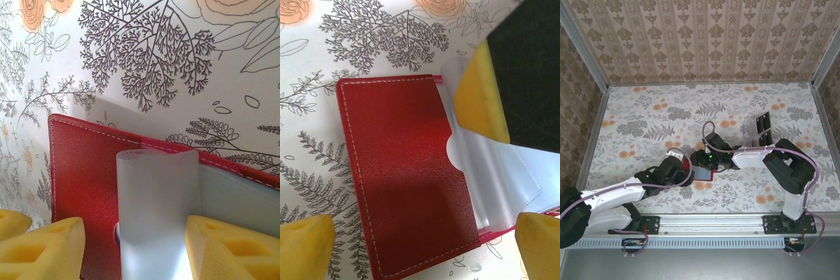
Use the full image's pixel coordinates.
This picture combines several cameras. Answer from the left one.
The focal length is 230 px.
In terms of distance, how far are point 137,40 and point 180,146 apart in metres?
0.051

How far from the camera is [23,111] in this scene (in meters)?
0.201

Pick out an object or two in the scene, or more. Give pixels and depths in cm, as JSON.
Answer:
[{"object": "holder", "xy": [85, 175], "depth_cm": 12.5}, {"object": "curled frosted sleeve", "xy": [157, 204], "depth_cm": 8.7}]

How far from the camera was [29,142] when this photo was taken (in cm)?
20.3

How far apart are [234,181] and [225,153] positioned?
1.1 cm

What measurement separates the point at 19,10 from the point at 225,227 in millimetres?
202

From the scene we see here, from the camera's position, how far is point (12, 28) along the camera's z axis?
0.187 m

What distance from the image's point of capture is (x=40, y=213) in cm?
21.6

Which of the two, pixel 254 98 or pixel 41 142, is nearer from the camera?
pixel 254 98

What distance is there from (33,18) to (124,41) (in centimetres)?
9.6

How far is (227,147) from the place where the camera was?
0.084m

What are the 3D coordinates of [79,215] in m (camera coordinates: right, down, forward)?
(-0.037, 0.046, 0.137)

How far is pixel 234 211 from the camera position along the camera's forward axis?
8.4 cm

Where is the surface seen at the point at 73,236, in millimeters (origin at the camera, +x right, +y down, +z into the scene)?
(-23, 33, 76)

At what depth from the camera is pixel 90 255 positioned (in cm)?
14.0

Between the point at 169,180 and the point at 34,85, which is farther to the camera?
the point at 34,85

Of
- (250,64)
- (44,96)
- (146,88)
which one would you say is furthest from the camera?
(44,96)

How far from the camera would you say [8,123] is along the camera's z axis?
23.2cm
